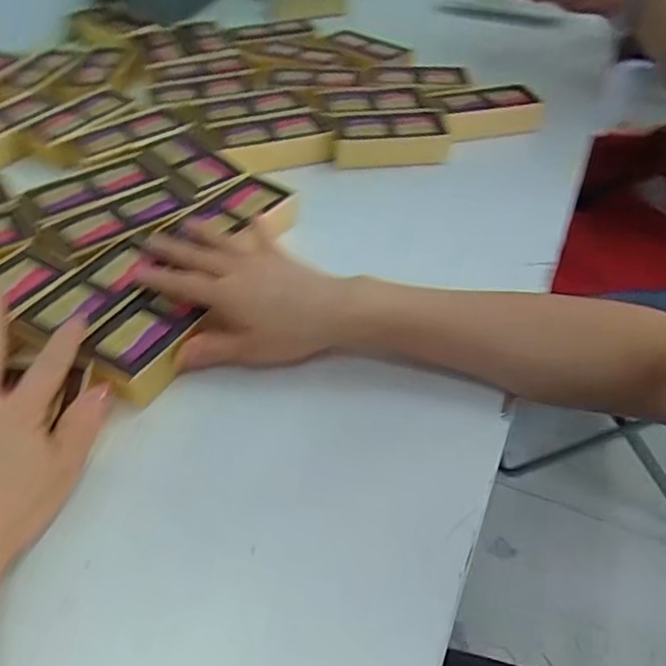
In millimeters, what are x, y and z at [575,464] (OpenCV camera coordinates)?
(463, 252, 1123)

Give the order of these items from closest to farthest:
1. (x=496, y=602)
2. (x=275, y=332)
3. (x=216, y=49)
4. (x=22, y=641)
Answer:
1. (x=22, y=641)
2. (x=275, y=332)
3. (x=216, y=49)
4. (x=496, y=602)

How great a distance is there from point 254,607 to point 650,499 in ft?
3.428

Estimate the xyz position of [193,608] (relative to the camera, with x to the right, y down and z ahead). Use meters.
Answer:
(-0.071, 0.141, 0.300)

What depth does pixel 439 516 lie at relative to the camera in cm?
34.0

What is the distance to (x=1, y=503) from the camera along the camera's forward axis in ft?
0.967

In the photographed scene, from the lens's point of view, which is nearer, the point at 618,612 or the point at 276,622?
the point at 276,622

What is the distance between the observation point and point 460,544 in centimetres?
32.6

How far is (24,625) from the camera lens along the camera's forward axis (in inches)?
10.77

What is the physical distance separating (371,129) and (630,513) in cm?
91.0

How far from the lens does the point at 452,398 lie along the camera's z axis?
400 mm

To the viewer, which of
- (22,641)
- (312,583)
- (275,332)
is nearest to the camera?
(22,641)

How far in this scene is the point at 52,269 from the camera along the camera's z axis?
0.436 metres

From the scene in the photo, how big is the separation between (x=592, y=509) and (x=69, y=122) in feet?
3.502

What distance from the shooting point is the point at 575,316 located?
382 mm

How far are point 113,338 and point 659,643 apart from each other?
1.055m

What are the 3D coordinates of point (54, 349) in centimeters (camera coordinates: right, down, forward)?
(-17.6, 1.1, 37.2)

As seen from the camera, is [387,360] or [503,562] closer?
[387,360]

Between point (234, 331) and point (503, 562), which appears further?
point (503, 562)

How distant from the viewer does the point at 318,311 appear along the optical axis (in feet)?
1.256

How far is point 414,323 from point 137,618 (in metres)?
0.233

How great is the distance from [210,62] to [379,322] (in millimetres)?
477

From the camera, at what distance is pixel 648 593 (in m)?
1.036
